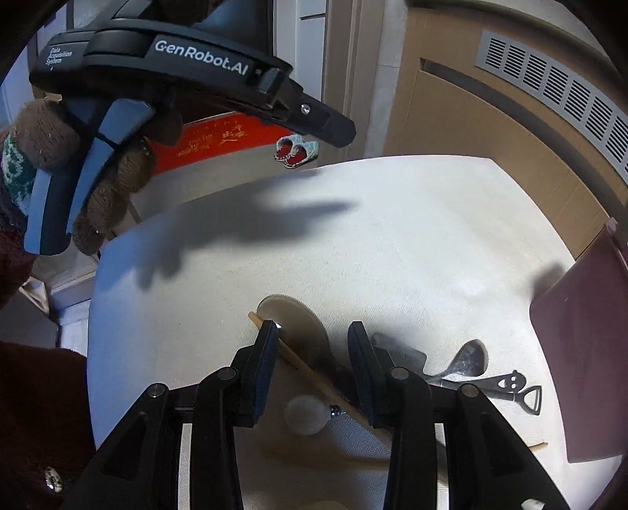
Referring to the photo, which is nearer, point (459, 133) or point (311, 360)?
point (311, 360)

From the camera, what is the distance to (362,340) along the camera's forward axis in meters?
0.10

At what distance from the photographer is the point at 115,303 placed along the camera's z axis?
140 millimetres

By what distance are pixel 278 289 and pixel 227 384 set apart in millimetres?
83

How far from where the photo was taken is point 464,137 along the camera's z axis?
1.062 feet

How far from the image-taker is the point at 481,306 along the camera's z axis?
0.470ft

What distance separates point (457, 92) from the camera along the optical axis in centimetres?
28.7

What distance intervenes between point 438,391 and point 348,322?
0.07m

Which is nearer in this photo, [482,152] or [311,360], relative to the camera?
[311,360]

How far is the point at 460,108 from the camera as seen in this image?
0.987 ft

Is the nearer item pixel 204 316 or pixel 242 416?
pixel 242 416

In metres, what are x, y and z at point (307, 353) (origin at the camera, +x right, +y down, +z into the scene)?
(-0.003, 0.049, 0.128)

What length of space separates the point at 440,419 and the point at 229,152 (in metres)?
1.46

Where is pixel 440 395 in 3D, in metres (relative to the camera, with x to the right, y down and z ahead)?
(0.046, 0.047, 0.069)

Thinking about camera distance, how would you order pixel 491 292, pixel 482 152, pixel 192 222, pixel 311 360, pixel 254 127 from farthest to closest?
pixel 254 127
pixel 482 152
pixel 192 222
pixel 491 292
pixel 311 360

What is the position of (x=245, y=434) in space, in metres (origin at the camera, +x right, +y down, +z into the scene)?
(-0.035, 0.090, 0.102)

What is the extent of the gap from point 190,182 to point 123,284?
114.5 centimetres

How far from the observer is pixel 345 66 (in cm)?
37.8

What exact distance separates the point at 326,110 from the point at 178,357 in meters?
0.16

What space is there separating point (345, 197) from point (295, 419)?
0.17m

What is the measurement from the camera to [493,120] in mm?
249

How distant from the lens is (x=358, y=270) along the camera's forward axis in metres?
0.16

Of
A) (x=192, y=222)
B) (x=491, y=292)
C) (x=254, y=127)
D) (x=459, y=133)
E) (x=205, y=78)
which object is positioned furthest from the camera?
(x=254, y=127)
